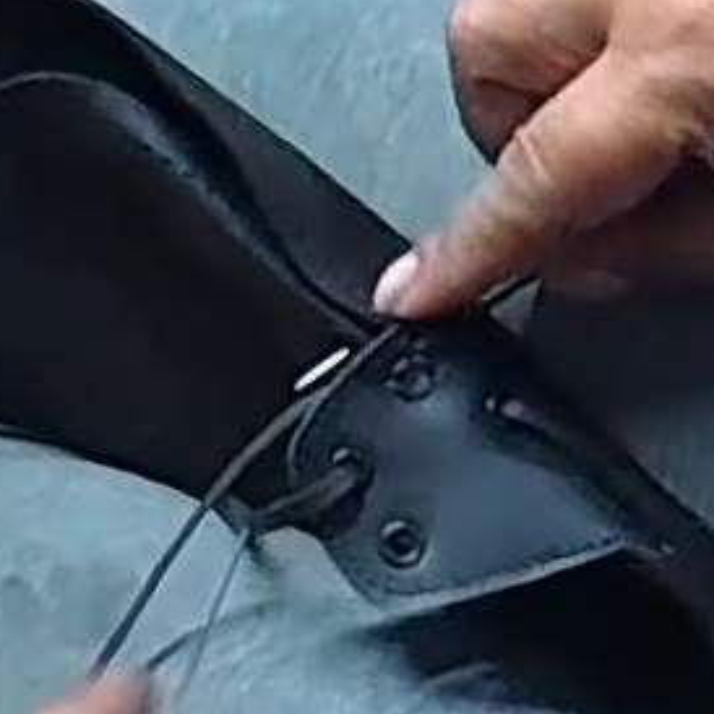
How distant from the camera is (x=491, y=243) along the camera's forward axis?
0.30 metres

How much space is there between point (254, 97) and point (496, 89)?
0.06 metres

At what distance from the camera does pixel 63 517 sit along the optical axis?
0.34m

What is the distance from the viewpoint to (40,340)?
0.35 m

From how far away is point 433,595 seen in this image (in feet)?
1.01

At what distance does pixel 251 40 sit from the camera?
0.34 m

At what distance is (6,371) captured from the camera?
1.174 ft

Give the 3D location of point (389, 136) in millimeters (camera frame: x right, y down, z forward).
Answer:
(7, -45, 334)

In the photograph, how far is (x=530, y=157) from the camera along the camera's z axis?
291mm

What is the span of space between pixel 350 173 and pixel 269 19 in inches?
1.58

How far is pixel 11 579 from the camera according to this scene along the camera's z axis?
32.7 centimetres

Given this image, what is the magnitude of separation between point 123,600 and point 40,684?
23mm

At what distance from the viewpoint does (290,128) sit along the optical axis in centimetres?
33.5

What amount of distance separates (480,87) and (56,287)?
10.1 cm

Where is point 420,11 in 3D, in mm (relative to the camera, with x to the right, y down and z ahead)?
(13, -72, 347)

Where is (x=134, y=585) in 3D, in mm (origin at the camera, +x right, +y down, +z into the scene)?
(-44, 46, 328)

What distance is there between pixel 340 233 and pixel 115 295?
5.1 cm
